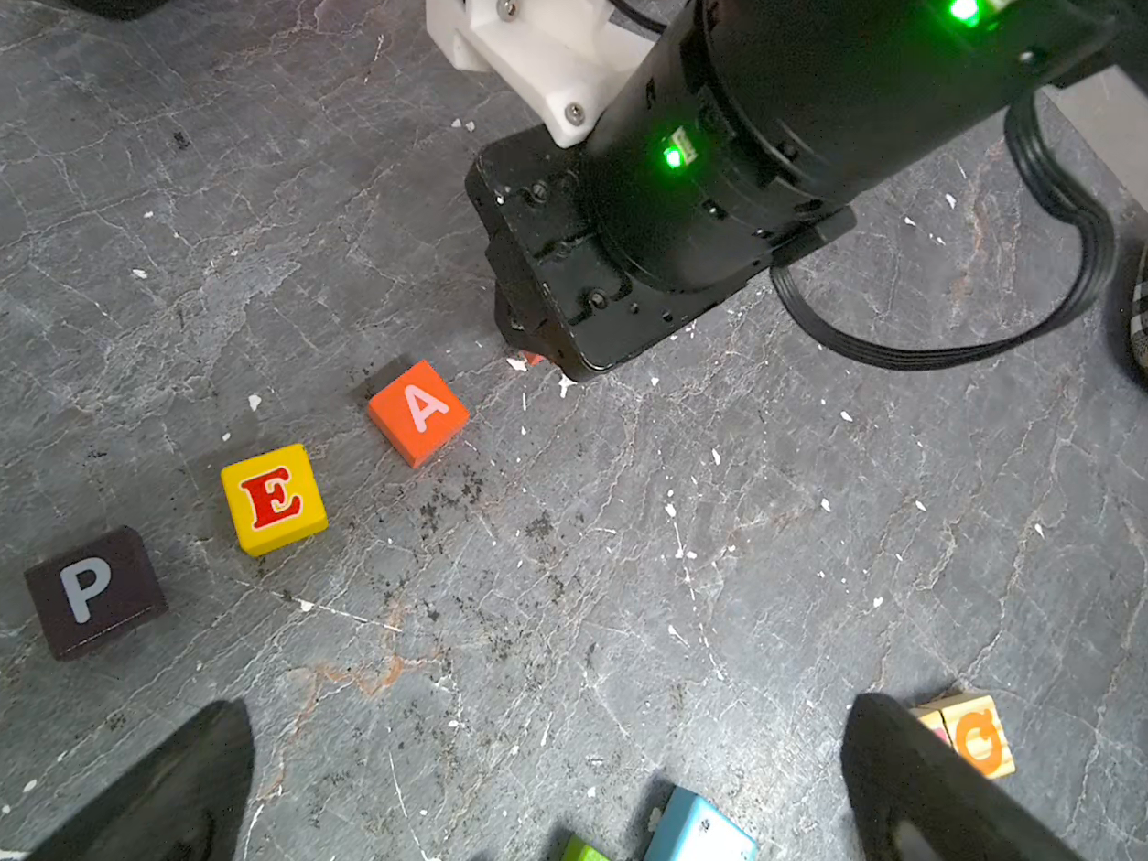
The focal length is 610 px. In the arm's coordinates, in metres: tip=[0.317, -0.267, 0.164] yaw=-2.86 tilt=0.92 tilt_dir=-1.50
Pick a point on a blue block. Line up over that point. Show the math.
Blue block: pixel (699, 858)
Where the gripper would land: (443, 711)
Gap right in the image ≈ 0.092 m
Gap up in the image ≈ -0.045 m
Image right, in the arm's axes = (cos(yaw), sin(yaw)) = (cos(-2.86), sin(-2.86)) = (-0.961, -0.278)
Image up, in the arm's axes = (-sin(yaw), cos(yaw)) = (0.278, -0.961)
Move = gap right × image right + gap up × image up = 0.092 × (-0.961, -0.278) + (-0.045) × (0.278, -0.961) = (-0.101, 0.018) m
New position = tip + move = (0.317, -0.267) + (-0.101, 0.018) = (0.216, -0.249) m
Distance to move = √((-0.101)² + 0.018²) = 0.103 m
Already lined up (within 0.02 m)? 0.103 ≥ 0.02, so no
